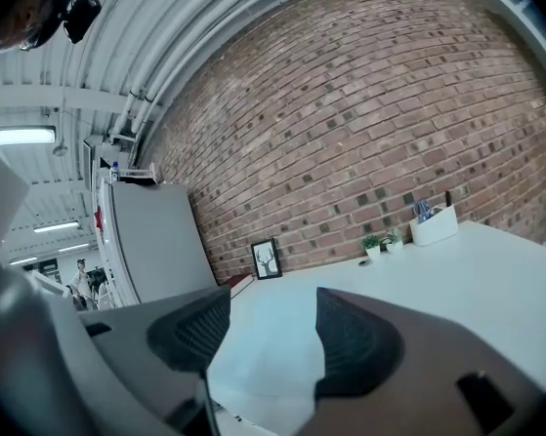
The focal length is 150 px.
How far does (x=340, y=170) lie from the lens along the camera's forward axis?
582mm

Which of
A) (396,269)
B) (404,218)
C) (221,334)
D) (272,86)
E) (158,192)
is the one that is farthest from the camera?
(158,192)

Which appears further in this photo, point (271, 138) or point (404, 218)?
point (271, 138)

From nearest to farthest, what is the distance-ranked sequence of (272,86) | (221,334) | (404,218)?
(221,334) → (404,218) → (272,86)

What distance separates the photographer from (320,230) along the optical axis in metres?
0.657

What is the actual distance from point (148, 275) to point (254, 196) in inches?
28.33

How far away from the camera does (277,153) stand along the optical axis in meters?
0.704

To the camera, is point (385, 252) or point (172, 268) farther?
point (172, 268)

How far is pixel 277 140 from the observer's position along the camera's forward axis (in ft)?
2.274

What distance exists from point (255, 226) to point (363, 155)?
2.092 ft

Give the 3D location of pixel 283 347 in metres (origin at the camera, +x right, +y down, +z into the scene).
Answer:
(0.026, 0.295, 0.272)

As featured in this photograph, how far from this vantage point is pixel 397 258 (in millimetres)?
420

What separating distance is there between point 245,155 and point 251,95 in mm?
386

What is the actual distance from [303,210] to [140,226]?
2.882 ft

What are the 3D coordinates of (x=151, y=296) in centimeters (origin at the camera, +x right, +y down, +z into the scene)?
(-62.5, 40.7, 58.1)

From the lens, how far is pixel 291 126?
0.650 meters

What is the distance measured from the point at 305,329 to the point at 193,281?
784 millimetres

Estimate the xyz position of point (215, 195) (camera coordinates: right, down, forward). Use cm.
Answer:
(-38.8, -15.2, 94.9)

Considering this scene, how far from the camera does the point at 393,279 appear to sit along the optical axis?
338 millimetres

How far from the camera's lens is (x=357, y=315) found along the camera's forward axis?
0.185ft

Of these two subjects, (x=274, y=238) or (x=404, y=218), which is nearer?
(x=404, y=218)

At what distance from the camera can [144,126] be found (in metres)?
1.206

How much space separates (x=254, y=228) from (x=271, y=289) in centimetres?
34.5
